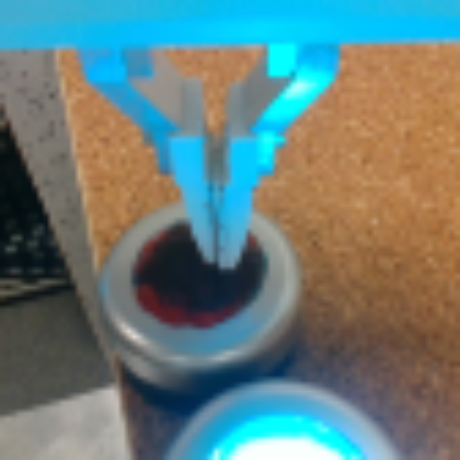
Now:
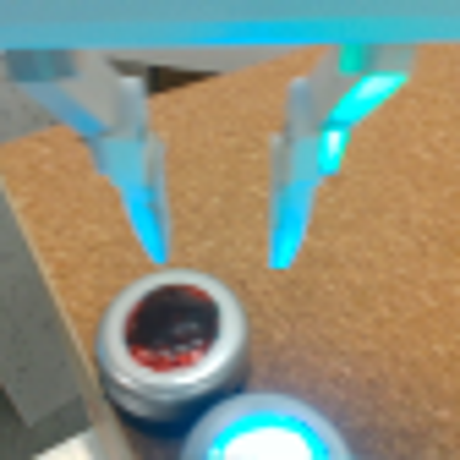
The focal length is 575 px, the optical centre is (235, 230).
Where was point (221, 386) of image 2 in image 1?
[251, 361]
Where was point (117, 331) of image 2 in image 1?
[130, 264]
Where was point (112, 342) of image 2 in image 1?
[119, 277]
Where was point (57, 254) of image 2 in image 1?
[101, 166]
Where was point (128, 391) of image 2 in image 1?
[125, 344]
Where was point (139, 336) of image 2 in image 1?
[155, 277]
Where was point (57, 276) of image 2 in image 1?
[95, 191]
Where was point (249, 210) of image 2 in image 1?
[343, 150]
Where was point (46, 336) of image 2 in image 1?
hidden
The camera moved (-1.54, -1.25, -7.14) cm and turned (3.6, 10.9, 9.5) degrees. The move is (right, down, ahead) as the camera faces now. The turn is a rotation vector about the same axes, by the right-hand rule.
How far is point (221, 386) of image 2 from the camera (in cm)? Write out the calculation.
Match in image 1: (251, 361)
Lens distortion: small
Without the rotation = (251, 361) rotated by (-3.6, -10.9, -9.5) degrees = (166, 406)
Shift in x = 166 - 221 = -55 px
Pixels from centre = 166 - 235 = -69 px
Depth = (focal length × move right - pixels from centre × move ahead) / shift = (575 × (-1.54) - (-69) × (-7.14)) / (-55) = (-885.5 - 492.66) / (-55) = -1378.16 / (-55) = 25.1 cm
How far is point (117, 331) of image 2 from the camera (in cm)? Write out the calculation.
Match in image 1: (130, 264)
Lens distortion: small
Without the rotation = (130, 264) rotated by (-3.6, -10.9, -9.5) degrees = (22, 331)
Shift in x = 22 - 117 = -95 px
Pixels from centre = 22 - 235 = -213 px
Depth = (focal length × move right - pixels from centre × move ahead) / shift = (575 × (-1.54) - (-213) × (-7.14)) / (-95) = (-885.5 - 1520.82) / (-95) = -2406.32 / (-95) = 25.3 cm
